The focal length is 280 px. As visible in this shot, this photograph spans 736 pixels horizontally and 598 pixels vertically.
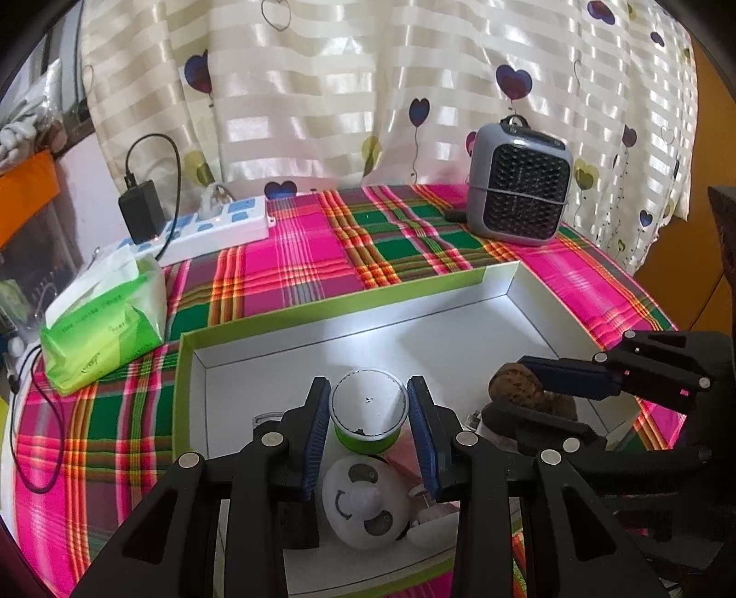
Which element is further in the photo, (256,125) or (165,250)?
(256,125)

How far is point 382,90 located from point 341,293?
285 millimetres

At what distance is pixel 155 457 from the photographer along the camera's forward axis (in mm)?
118

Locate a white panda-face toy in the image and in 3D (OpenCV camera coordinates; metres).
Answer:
(364, 506), at (-0.002, 0.079, 0.096)

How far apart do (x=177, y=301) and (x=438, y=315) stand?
0.744ft

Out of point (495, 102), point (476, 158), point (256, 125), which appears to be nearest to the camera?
point (476, 158)

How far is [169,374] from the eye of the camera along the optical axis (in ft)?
0.52

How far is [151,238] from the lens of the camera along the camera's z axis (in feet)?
0.82

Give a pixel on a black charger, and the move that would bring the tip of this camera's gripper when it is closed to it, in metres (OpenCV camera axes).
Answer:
[142,212], offset (-0.252, -0.146, 0.097)

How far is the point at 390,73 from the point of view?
265 mm

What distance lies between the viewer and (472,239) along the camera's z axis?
293mm

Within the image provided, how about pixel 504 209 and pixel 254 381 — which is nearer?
pixel 254 381

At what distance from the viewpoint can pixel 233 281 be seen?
9.21 inches

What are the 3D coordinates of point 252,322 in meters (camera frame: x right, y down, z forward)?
(-0.066, 0.006, 0.153)

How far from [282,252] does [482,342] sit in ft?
0.66

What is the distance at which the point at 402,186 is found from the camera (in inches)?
16.13

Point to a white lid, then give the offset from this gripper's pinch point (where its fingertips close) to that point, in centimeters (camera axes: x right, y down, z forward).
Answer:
(368, 414), offset (0.0, 0.7, -2.0)

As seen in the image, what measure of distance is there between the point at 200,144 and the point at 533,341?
16.75 inches

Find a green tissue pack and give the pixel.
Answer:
[101,331]

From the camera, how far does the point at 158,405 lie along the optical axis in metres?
0.14

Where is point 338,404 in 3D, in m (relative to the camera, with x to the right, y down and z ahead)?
(-0.012, 0.038, 0.112)
